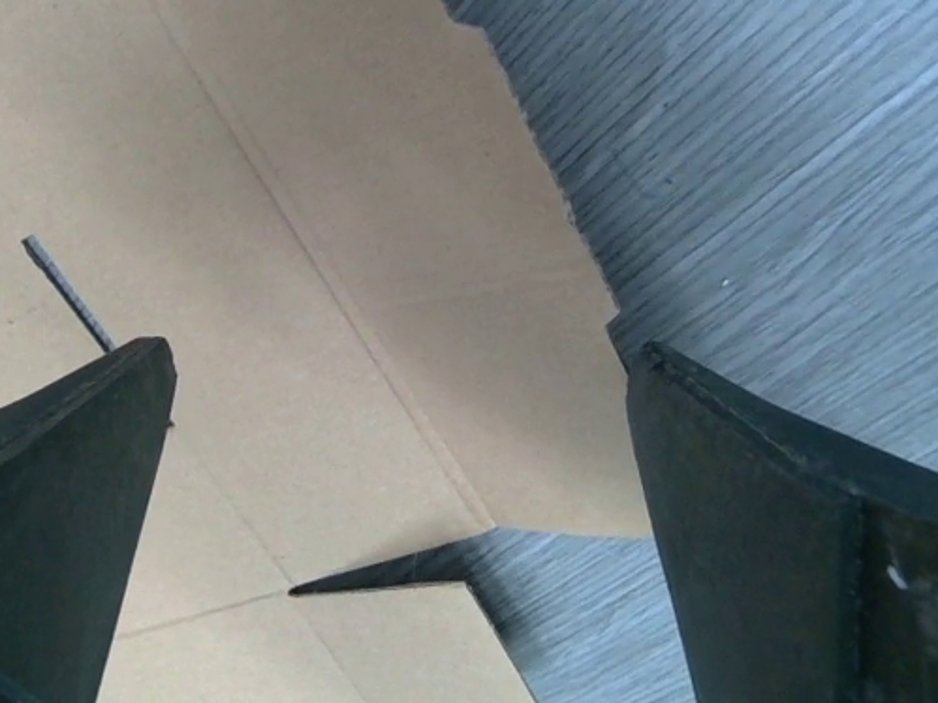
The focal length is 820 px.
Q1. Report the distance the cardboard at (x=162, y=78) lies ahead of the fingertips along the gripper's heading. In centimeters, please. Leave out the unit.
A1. 5.6

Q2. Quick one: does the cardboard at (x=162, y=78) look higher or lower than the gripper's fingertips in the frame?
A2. higher

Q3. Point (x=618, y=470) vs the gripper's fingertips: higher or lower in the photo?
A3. lower

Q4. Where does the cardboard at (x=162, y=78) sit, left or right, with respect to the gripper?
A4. left

